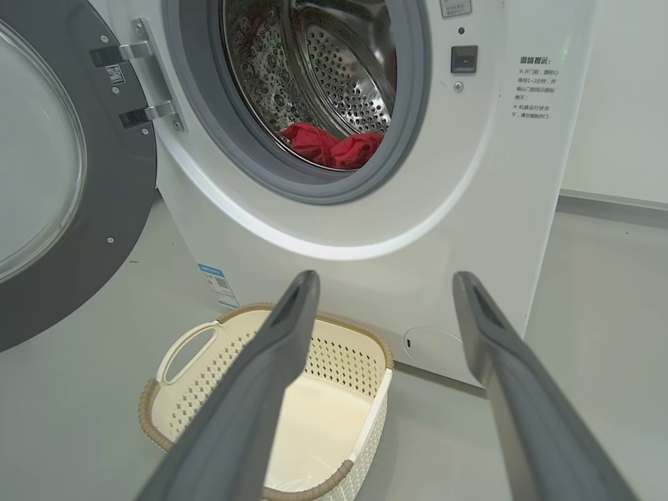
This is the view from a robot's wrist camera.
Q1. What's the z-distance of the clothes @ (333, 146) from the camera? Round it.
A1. 0.49 m

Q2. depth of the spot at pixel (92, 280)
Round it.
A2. 0.45 m

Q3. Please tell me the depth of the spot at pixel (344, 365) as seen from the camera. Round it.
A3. 0.53 m

